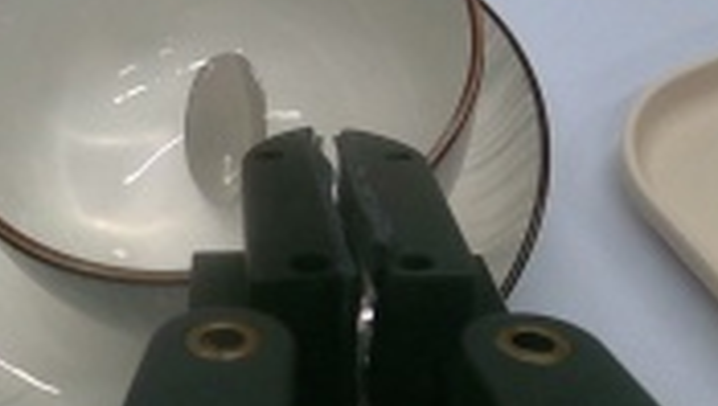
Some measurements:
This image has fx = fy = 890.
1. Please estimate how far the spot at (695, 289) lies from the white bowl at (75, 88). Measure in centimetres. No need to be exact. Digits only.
16
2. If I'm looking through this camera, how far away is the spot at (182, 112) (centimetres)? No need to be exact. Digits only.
23
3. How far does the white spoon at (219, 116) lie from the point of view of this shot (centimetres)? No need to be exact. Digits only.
22
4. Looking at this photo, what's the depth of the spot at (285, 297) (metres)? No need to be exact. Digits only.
0.09
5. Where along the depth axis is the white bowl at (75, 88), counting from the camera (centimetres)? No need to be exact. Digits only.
22
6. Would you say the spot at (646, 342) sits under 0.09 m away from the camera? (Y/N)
N
